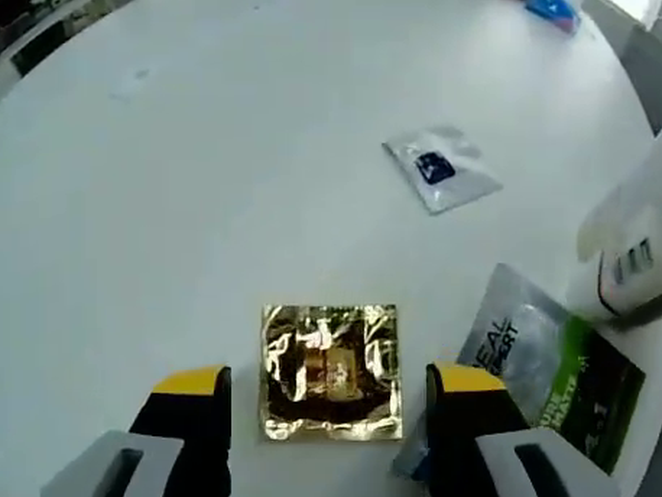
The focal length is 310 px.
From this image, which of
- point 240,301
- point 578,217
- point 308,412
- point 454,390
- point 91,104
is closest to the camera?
point 454,390

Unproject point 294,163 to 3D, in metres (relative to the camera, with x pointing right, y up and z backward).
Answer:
(-0.023, 0.052, -0.183)

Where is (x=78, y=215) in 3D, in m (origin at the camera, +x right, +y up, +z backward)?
(-0.182, 0.022, -0.165)

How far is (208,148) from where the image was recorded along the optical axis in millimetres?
191

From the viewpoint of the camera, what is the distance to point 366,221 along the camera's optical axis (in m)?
0.165

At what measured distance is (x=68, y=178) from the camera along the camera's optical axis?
7.17 inches

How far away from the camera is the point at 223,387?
87 millimetres

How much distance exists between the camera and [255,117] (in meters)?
0.205

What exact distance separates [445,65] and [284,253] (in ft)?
0.814

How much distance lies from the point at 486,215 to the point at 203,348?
17.3 cm

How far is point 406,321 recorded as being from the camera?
0.141m

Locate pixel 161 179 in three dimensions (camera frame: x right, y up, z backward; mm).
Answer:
(-113, 45, -178)

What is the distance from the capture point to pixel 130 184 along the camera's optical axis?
0.177 m

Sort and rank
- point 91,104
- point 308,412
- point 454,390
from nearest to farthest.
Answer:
point 454,390, point 308,412, point 91,104

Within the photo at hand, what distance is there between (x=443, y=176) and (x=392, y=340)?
0.107 meters

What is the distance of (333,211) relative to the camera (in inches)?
6.60

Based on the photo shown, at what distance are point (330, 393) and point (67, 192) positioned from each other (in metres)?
0.243

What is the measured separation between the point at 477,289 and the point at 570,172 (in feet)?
0.505

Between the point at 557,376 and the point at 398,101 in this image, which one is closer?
the point at 557,376

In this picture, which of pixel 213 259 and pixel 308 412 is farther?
pixel 213 259

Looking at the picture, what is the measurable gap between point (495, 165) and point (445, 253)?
0.285 ft

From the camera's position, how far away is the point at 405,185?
0.581 ft

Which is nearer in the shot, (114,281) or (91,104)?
(114,281)
